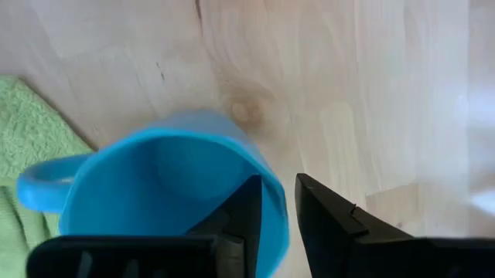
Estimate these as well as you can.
Q: With fingertips that can travel 20 cm in a straight line, would the gripper fail to reach the green cloth at (39, 139)? True or false?
A: false
Q: Going by the picture alone, is the green cloth at (39, 139) up or down from the handle at (35, 191)? One word.
A: up
Q: Could you check if the light blue mug at (141, 188) is to the left or right of the handle at (35, 191) in this image?
A: right
Q: In the displayed image, does the green cloth at (39, 139) lie down or up relative to the light blue mug at (141, 188)?
A: up
Q: The light blue mug at (141, 188) doesn't move, so does the handle at (35, 191) have to travel farther from the camera or closer to the camera to get to it?
A: farther
